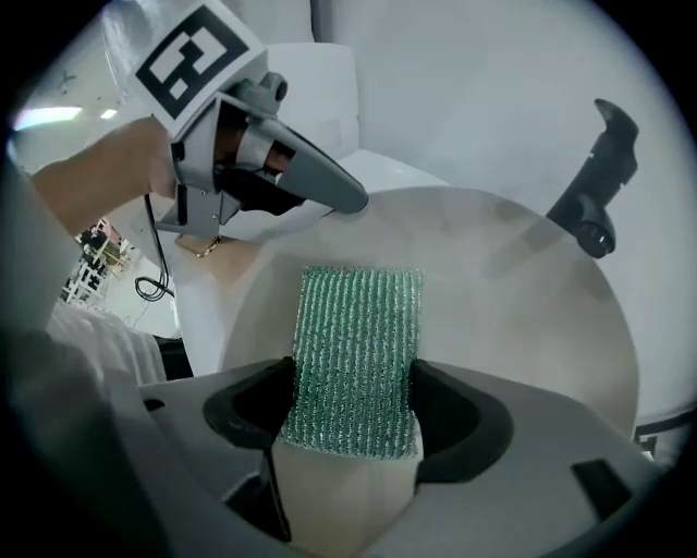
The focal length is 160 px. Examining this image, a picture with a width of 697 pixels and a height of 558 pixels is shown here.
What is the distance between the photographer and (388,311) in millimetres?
93

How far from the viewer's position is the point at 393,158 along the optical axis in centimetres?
29.2

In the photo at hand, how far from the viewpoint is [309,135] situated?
250mm

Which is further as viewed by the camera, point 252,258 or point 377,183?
point 377,183

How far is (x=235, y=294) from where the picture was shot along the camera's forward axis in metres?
0.111

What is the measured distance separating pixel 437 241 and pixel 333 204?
116 millimetres

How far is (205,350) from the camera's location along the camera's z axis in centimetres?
10.6

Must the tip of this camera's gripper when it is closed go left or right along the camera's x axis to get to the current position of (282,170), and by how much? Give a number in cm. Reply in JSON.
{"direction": "left", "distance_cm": 3.6}

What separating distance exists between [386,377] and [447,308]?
0.348 feet

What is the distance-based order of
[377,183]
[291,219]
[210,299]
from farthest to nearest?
[377,183] → [291,219] → [210,299]

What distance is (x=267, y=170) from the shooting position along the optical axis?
0.089 meters

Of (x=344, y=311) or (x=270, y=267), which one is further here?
(x=270, y=267)

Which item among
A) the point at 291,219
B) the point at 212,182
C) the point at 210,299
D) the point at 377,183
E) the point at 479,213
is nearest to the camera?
the point at 212,182

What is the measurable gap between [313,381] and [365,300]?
5.6cm

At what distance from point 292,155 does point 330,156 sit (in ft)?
0.952

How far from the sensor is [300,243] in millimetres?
133

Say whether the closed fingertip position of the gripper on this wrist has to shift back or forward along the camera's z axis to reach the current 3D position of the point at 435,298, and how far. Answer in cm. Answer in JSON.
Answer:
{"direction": "forward", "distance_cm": 4.9}

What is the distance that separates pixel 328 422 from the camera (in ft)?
0.238

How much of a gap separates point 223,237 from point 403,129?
34.0cm

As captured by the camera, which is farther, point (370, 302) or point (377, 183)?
point (377, 183)

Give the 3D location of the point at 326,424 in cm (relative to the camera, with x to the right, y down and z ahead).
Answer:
(-1.3, 8.0, 7.2)

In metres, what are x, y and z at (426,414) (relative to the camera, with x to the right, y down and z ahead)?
(0.036, 0.065, 0.061)

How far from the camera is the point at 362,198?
12.4 cm

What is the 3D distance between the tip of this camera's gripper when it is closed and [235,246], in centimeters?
12.8

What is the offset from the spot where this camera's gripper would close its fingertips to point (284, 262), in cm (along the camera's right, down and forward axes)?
(-4.6, -6.6, 2.0)

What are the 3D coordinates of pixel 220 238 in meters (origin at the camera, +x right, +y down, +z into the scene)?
(-0.127, -0.040, 0.134)

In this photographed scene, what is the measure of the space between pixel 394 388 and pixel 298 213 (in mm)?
209
